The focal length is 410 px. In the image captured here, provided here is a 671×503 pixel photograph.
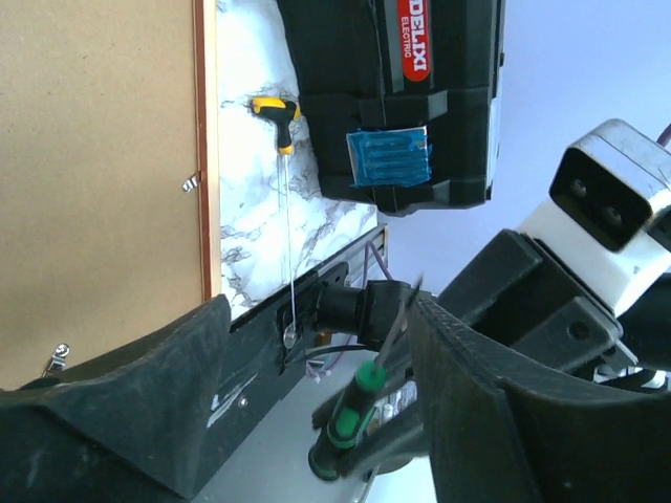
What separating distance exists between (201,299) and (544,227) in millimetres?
256

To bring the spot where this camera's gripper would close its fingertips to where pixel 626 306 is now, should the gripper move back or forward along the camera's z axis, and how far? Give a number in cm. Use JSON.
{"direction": "forward", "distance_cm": 3.3}

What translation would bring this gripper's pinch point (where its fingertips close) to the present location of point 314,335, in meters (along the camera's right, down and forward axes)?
(-0.026, 0.088, 0.402)

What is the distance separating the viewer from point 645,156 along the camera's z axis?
15.3cm

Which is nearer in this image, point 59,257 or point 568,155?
point 568,155

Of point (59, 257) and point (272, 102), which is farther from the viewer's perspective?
point (272, 102)

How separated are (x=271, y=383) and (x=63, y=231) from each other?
0.970 ft

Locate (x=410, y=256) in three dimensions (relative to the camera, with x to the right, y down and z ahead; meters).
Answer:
(0.143, -0.001, 0.814)

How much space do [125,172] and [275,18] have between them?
9.69 inches

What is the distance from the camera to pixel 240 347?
0.374 feet

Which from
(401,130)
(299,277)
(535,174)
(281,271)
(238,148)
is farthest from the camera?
(535,174)

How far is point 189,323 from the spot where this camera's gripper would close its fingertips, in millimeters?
53

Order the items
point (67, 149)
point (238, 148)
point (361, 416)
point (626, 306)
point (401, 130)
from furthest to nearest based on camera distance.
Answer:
1. point (401, 130)
2. point (238, 148)
3. point (67, 149)
4. point (626, 306)
5. point (361, 416)

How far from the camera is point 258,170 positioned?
0.406m

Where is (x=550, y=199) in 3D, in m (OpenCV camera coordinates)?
(0.102, -0.027, 0.196)

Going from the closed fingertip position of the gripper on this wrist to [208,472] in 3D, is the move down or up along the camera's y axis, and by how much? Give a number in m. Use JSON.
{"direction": "down", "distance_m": 0.027}

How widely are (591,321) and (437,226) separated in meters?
0.619

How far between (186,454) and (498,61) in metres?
0.441

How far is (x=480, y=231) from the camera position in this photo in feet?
2.448

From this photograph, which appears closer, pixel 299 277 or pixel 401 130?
pixel 401 130

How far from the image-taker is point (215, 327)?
4.31 inches

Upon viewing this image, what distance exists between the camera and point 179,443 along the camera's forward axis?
0.070 metres

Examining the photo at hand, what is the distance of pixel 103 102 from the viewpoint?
243mm

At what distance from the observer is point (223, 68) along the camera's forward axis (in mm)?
344

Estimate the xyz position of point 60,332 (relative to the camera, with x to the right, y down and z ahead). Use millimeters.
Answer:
(-158, 43, 231)

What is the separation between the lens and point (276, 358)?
47.2 cm

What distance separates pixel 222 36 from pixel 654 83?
2.006ft
